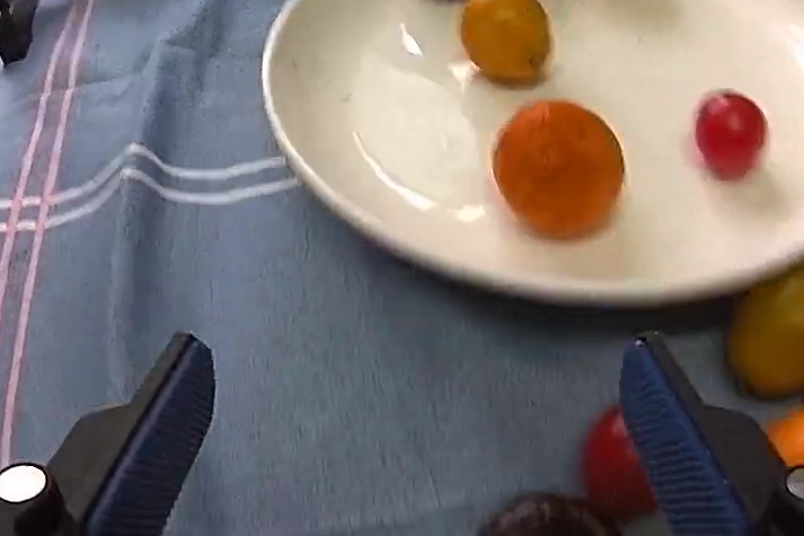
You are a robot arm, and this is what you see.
### In the picture, would the orange @ (x=559, y=164) be moved right or left to get to the white plate @ (x=383, y=117)?
left

### In the picture, does the path from the orange @ (x=559, y=164) to the cherry tomato @ (x=616, y=484) go down or up?
down

### Across the image, toward the white plate @ (x=383, y=117), which way does the cherry tomato @ (x=616, y=484) need to go? Left or right?
left

### From where the camera sits, is the white plate @ (x=383, y=117) closer or farther than the cherry tomato @ (x=616, y=484)?
farther

